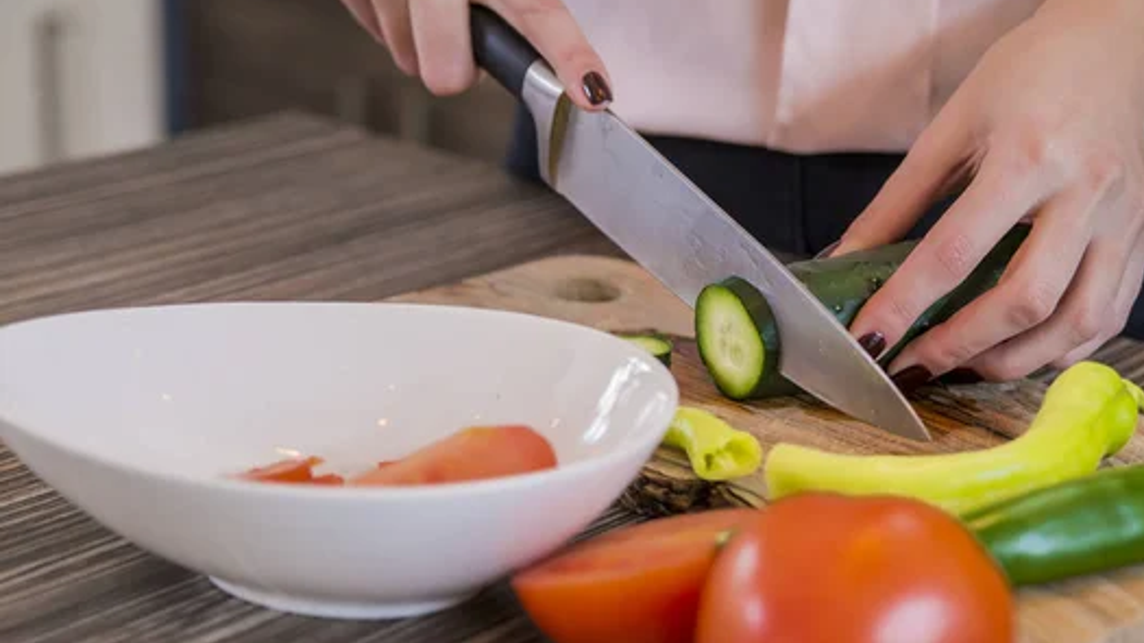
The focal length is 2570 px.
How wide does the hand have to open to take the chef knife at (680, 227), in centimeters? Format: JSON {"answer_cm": 3.9}
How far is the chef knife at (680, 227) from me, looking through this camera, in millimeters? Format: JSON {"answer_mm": 1076}
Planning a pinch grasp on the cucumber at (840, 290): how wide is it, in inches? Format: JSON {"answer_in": 2.1}
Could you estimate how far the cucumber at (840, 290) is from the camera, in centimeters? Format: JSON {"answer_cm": 106.0}
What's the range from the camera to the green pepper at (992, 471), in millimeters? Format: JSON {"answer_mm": 924}
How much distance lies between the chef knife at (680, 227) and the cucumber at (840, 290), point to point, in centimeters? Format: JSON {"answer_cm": 7.3}
